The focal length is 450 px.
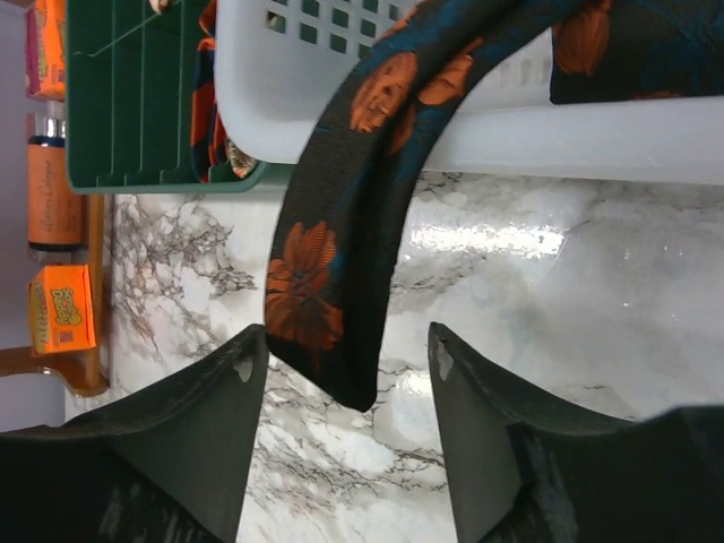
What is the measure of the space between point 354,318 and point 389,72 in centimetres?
6.0

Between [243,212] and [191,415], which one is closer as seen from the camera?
[191,415]

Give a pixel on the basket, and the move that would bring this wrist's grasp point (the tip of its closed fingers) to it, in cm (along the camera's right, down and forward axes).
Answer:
(566,136), offset (4.5, -4.6, -6.5)

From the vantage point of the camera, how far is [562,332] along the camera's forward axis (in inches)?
7.44

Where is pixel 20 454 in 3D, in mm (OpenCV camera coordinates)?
(-35, 18, 44)

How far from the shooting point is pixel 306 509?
0.312 metres

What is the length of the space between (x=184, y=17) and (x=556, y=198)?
23.8 centimetres

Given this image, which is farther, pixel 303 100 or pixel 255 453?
pixel 255 453

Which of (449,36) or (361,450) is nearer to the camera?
(449,36)

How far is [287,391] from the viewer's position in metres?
0.320

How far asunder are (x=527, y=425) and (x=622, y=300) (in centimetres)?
13.2

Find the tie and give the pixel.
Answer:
(341, 226)

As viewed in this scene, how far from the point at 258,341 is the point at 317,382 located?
0.074ft

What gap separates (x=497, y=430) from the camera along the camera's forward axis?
7.2cm

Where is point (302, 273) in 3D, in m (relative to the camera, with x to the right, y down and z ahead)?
(-0.016, 0.000, 0.116)

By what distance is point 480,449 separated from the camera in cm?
8.3

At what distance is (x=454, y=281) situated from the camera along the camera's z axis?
0.735ft

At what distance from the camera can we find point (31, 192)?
0.531 meters

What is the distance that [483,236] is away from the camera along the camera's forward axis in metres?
0.212
